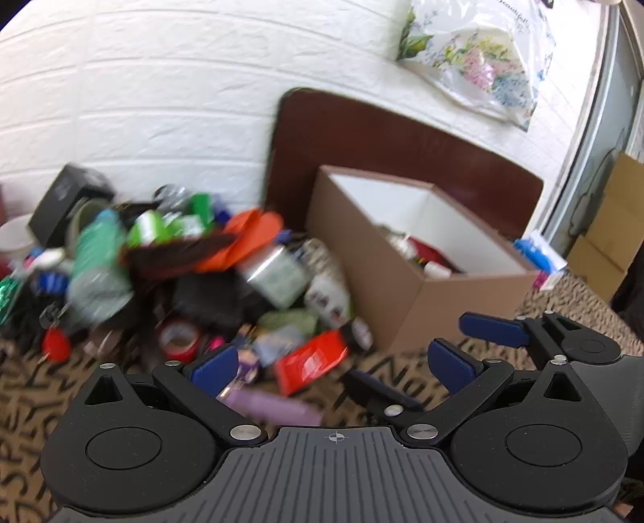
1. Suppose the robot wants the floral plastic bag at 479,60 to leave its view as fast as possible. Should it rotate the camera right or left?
Left.
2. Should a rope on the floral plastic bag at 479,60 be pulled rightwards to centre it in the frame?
No.
